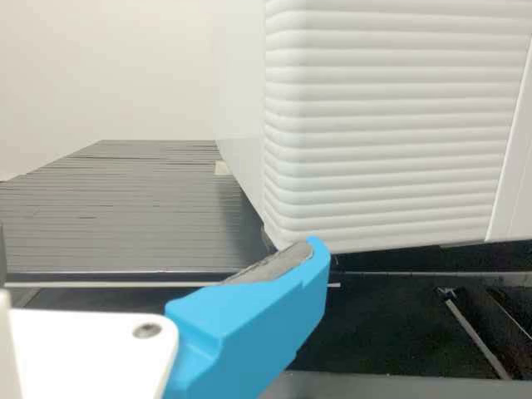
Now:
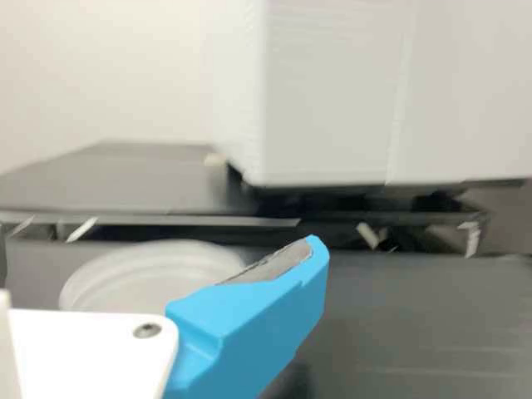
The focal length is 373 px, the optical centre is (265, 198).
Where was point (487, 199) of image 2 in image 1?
out of view
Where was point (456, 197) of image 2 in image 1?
out of view
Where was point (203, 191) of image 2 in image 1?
[210, 226]
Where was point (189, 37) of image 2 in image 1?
[193, 19]
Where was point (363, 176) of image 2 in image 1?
[449, 234]
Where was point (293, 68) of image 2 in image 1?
[347, 76]
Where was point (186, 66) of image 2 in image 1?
[191, 53]
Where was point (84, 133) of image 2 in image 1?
[80, 133]
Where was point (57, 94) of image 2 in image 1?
[48, 89]
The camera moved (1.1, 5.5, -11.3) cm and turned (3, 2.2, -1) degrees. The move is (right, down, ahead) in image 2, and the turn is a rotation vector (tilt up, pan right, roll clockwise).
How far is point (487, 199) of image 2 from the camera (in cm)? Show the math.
In image 1: out of view, so can't triangulate
Depth by eye ≈ 45.3 cm
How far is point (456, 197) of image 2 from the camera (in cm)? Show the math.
In image 1: out of view, so can't triangulate
Depth by eye ≈ 46.1 cm
